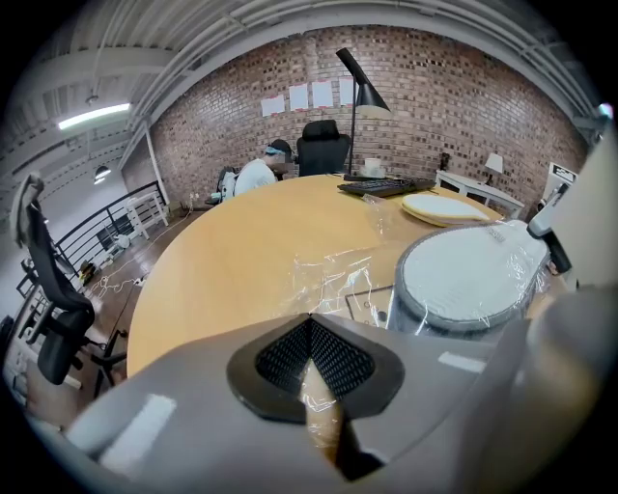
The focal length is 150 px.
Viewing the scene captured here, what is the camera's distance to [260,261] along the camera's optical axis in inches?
7.10

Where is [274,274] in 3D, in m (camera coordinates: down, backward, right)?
(0.033, -0.161, -0.037)

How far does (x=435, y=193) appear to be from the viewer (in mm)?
425

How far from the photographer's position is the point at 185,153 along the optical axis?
205.2 cm

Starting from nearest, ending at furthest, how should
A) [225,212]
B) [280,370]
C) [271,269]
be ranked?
[280,370] < [271,269] < [225,212]

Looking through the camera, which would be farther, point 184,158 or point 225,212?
point 184,158

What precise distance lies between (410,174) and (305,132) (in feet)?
3.99

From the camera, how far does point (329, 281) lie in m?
0.15

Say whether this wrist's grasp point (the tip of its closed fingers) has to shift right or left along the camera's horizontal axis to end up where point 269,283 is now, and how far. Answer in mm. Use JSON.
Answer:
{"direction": "left", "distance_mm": 48}

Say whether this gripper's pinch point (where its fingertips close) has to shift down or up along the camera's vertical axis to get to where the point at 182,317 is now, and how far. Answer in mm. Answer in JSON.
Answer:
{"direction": "down", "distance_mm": 22}

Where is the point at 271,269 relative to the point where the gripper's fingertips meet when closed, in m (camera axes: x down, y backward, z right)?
(-0.025, -0.058, -0.050)

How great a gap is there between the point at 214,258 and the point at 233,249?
30 millimetres

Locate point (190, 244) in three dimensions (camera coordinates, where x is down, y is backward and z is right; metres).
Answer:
(-0.002, -0.234, -0.222)

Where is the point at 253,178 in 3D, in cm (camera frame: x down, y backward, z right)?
(-46.4, -92.6, -37.6)

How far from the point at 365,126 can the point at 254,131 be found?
1386 mm

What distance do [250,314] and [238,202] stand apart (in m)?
0.40

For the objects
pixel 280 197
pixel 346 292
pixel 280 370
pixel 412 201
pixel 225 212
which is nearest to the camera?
pixel 280 370

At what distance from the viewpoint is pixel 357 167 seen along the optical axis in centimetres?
150.6

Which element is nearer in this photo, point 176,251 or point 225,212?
point 176,251

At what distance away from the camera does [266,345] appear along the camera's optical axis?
0.215ft

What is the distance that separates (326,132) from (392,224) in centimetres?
128.7

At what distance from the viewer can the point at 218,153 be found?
1905 mm

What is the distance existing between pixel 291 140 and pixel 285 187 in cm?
148.9

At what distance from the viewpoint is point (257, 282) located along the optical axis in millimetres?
152

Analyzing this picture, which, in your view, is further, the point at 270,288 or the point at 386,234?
the point at 386,234

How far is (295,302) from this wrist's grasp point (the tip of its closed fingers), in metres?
0.03

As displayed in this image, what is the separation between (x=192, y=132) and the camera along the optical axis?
1.76m
